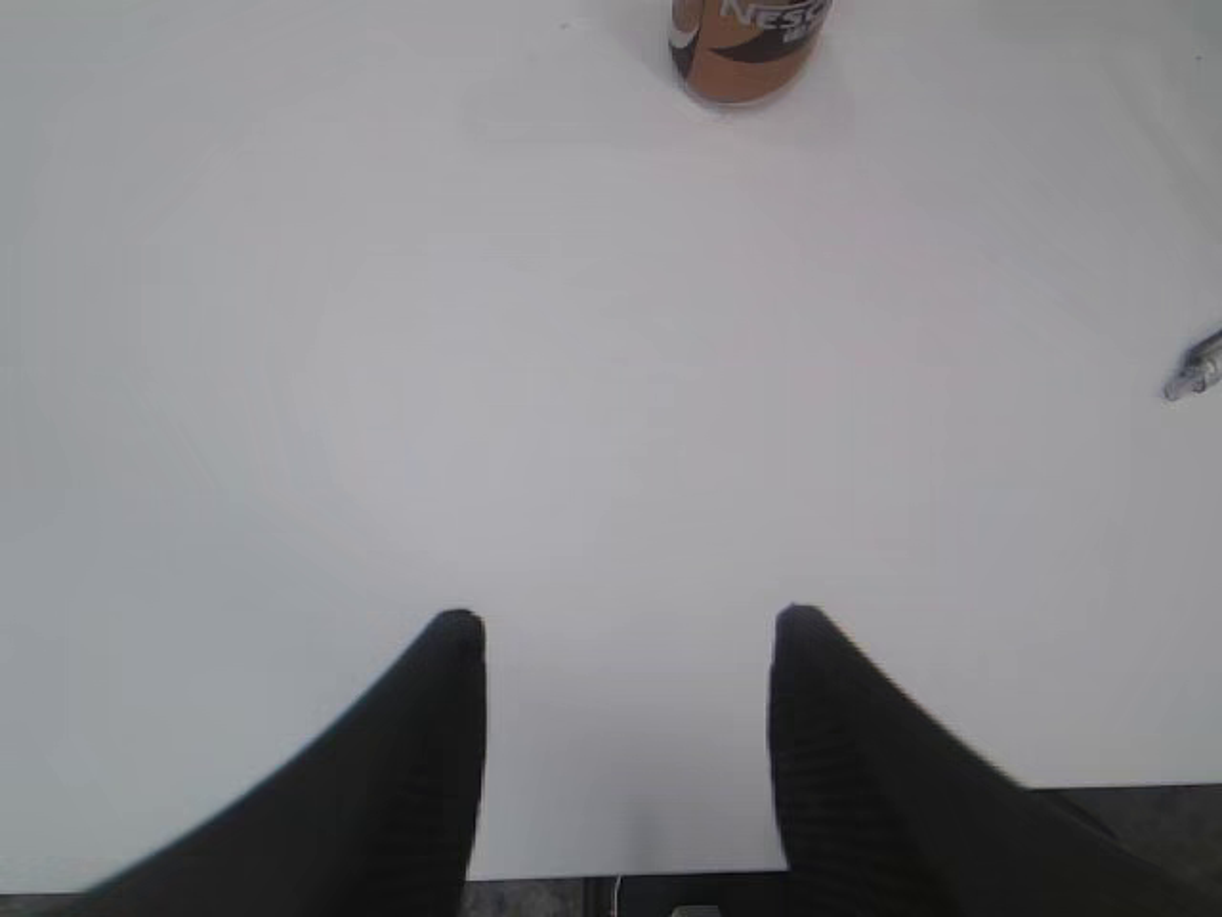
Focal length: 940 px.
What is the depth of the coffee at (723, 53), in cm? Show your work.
Real span ≈ 5.3 cm
Endpoints: (671, 53), (810, 53)
Span in pixels = 810 - 671 = 139 px
Distance from the camera = focal length · real span / span in pixels = 940 · 5.3 / 139 = 35.8 cm
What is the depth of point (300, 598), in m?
0.333
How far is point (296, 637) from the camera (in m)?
0.330
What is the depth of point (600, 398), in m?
0.352
